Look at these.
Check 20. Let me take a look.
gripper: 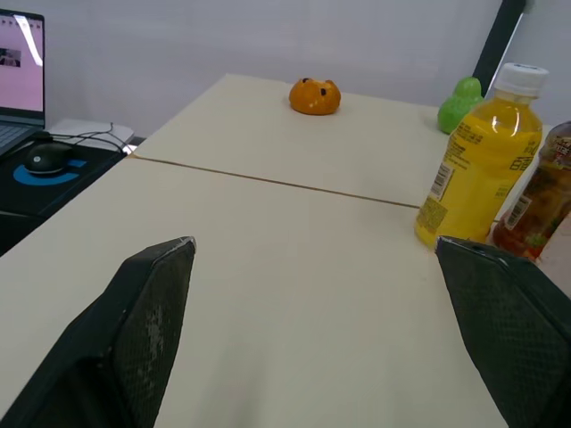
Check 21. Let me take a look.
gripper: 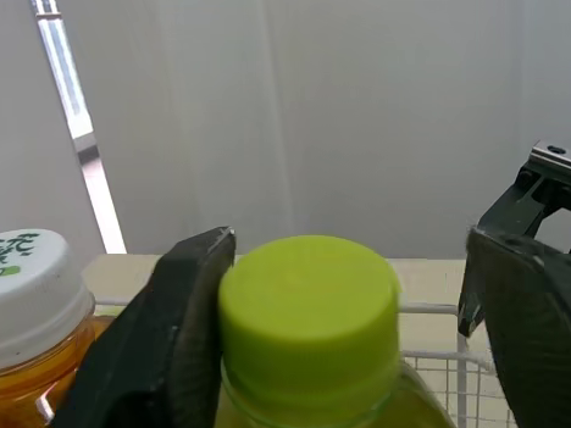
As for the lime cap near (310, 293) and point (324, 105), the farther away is point (324, 105).
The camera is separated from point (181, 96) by 820 mm.
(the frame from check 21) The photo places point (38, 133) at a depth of 820 mm.
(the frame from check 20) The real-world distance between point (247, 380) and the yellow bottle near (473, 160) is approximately 216 mm.
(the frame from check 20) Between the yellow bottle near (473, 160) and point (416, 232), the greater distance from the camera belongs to point (416, 232).
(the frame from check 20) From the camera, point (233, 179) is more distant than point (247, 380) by 176 mm.
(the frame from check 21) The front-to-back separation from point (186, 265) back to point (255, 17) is 729 mm.
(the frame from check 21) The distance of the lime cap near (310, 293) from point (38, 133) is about 862 mm.
